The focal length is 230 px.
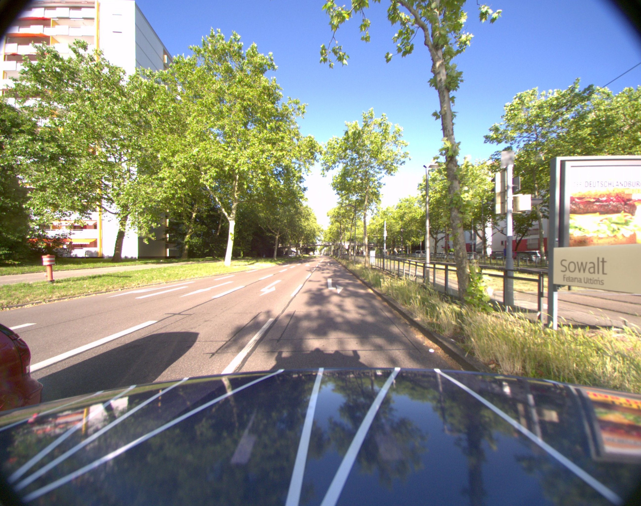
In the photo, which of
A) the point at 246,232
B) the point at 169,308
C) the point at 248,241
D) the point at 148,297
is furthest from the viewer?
the point at 248,241

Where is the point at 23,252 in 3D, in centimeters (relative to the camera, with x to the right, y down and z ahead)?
(-1921, -20, 1450)

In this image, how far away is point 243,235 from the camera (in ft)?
151

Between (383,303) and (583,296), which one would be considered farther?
(383,303)

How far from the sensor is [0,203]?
13307 millimetres

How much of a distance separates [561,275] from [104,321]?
1004cm

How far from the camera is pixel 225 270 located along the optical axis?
1986 cm

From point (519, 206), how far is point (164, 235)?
49.5m

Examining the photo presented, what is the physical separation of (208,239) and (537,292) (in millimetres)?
40686

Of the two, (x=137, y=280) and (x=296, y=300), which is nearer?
(x=296, y=300)

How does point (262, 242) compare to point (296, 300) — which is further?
point (262, 242)

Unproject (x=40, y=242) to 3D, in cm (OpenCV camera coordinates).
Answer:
(-2132, -100, 1706)

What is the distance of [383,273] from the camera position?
42.3 ft

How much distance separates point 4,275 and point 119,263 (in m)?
9.28

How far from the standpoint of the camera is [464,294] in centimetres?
413

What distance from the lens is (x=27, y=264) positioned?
1433 cm

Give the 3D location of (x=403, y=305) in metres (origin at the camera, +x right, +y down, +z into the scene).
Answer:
(2.35, 1.42, 6.43)

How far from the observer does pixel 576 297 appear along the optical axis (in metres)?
3.22

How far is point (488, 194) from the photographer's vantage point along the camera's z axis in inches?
1226

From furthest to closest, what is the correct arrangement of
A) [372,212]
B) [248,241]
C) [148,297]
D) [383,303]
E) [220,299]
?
[248,241], [372,212], [148,297], [220,299], [383,303]

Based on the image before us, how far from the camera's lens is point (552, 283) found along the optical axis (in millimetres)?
3261

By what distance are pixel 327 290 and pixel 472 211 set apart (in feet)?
22.8

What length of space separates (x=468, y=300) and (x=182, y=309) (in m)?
7.94
